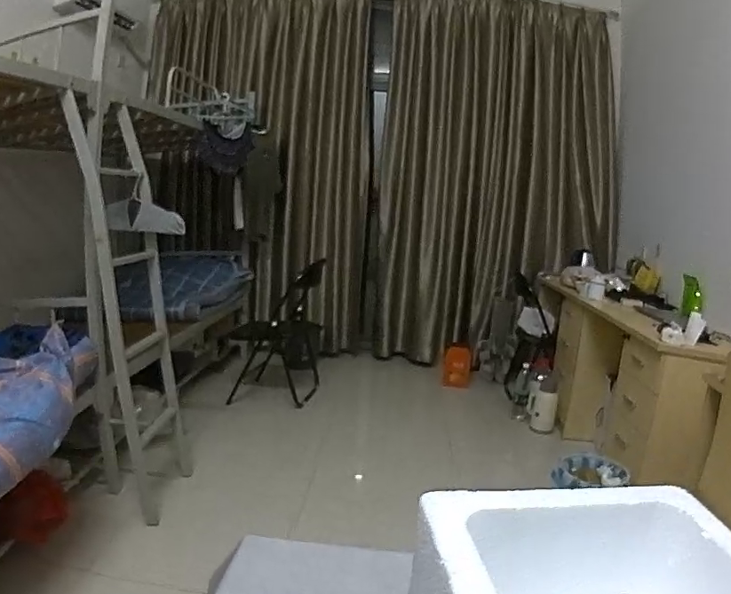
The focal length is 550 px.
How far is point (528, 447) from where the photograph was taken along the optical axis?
2.488 m

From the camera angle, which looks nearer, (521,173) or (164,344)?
(164,344)

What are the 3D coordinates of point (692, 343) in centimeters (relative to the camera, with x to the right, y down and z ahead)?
(113.6, 9.6, 167.4)

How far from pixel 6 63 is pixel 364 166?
8.867 feet

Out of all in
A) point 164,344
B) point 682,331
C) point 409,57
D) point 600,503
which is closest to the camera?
point 600,503

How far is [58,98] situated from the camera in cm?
158.7

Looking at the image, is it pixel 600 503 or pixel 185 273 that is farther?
pixel 185 273

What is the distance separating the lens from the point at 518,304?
3.293m

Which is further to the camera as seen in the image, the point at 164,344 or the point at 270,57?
the point at 270,57

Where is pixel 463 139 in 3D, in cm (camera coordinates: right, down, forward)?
(64.4, -109.7, 360.2)

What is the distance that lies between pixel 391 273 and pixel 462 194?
2.401 ft

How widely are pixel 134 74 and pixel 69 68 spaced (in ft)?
2.645

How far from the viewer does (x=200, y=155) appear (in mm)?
2733

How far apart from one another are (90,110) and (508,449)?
226.0 cm

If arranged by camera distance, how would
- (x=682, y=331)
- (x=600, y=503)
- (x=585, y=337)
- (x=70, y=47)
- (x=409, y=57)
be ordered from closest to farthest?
1. (x=600, y=503)
2. (x=682, y=331)
3. (x=585, y=337)
4. (x=70, y=47)
5. (x=409, y=57)

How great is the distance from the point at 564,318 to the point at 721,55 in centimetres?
171.6

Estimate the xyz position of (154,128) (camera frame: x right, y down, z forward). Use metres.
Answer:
(-1.026, -0.900, 2.532)

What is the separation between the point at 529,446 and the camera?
251.3 cm

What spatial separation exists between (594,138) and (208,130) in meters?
2.503

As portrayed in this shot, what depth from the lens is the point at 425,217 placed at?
365.9cm

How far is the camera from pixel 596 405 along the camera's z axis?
2.530 m

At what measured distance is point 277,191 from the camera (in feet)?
11.955

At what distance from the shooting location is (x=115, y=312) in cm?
154.8
